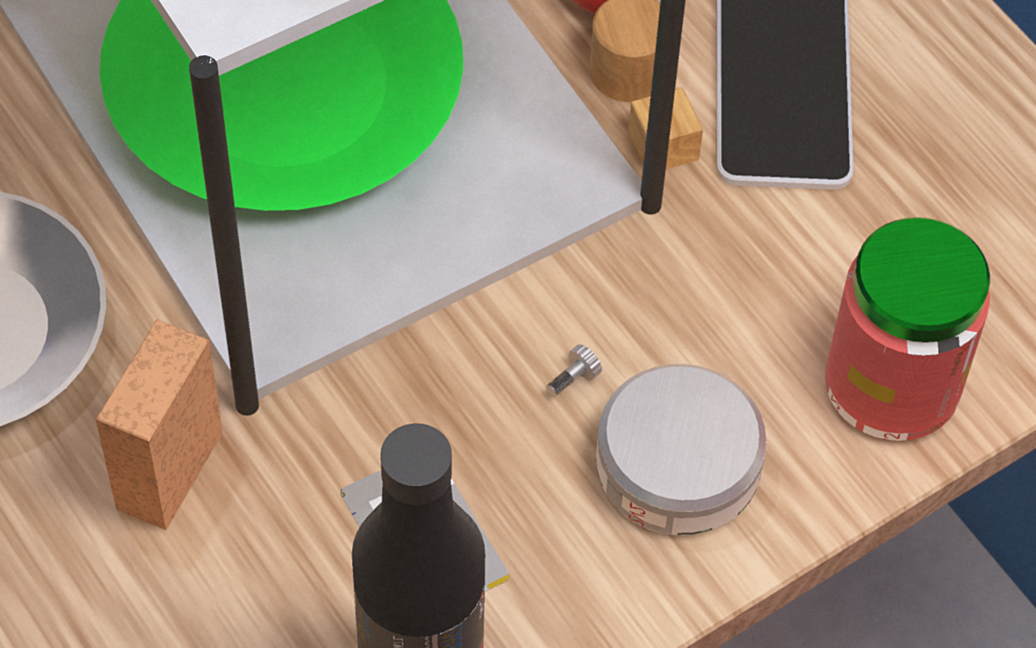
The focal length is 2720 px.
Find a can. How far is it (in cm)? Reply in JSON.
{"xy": [680, 449], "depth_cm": 136.9}
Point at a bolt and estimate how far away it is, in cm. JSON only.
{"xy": [577, 368], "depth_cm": 141.7}
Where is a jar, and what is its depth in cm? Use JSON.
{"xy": [907, 328], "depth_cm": 132.1}
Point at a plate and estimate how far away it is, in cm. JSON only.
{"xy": [291, 102], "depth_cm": 150.0}
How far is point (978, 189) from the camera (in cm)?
149.7
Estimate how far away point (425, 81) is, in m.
1.50
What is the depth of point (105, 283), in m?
1.45
